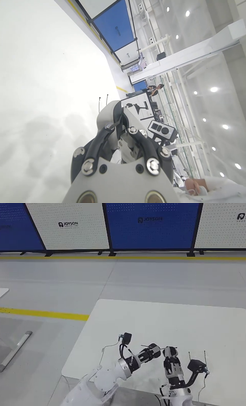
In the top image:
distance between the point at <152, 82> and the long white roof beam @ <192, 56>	234 centimetres.
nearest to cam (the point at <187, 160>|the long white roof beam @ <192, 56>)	The long white roof beam @ <192, 56>.
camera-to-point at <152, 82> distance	482 centimetres.
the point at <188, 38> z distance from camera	289 centimetres.
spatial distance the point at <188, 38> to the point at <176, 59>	94 centimetres.
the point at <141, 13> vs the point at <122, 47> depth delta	105 centimetres.
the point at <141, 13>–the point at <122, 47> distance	259 centimetres.
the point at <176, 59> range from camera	283 centimetres.
